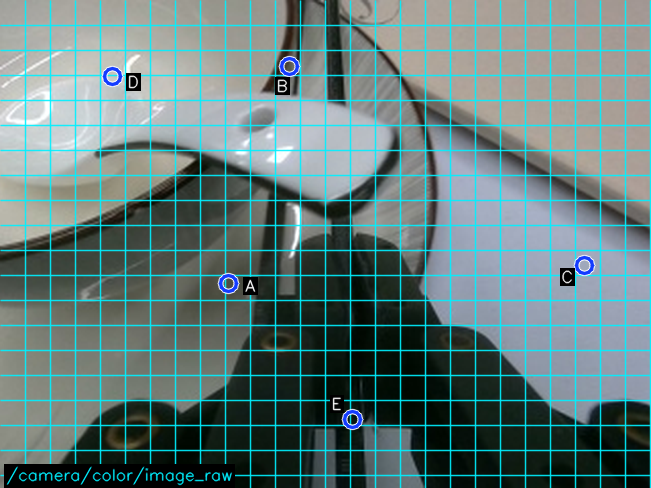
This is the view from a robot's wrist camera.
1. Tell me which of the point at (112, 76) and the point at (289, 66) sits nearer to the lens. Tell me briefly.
The point at (289, 66), by the look of it.
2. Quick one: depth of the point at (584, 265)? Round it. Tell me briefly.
Looks like 16 cm.
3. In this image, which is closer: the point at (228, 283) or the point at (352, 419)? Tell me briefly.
The nearer one is the point at (352, 419).
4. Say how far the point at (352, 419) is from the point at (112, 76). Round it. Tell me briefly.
About 12 cm.
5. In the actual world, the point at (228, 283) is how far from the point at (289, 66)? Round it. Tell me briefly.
About 7 cm apart.
